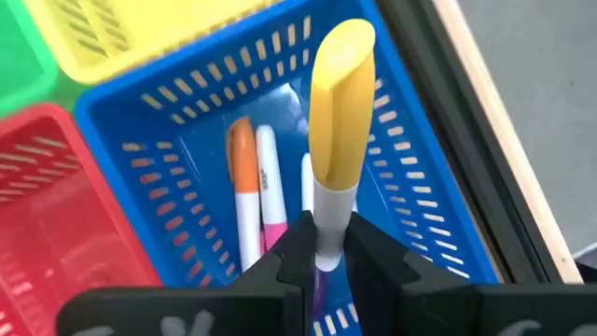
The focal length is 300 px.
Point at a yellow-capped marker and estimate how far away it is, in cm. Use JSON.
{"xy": [342, 85], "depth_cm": 5.9}
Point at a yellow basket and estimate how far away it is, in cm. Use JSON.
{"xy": [106, 35], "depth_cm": 13.5}
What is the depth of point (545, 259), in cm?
16.3
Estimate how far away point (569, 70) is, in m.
1.063
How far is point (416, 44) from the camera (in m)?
0.155
